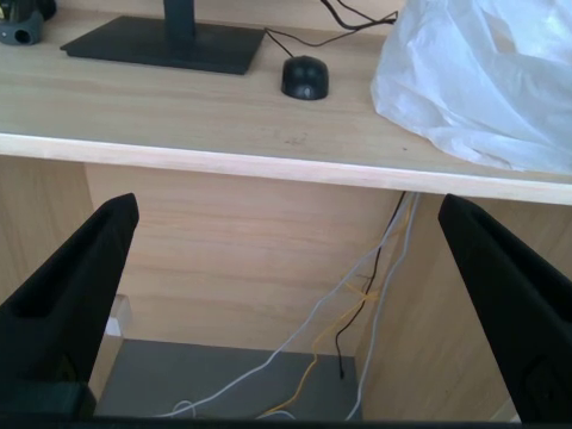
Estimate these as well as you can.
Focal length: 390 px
the mouse span across ... 5 cm.
farther target (the bag, the monitor stand) ... The monitor stand.
